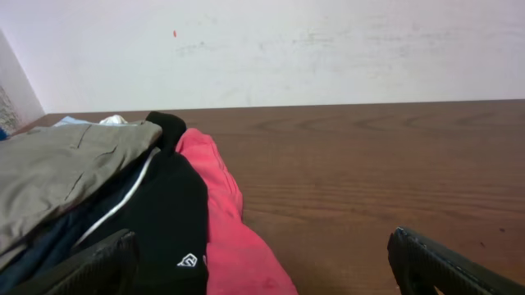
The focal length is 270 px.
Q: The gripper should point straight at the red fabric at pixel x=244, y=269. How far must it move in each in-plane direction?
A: left 2 centimetres, down 14 centimetres
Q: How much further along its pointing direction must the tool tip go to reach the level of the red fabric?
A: ~10 centimetres
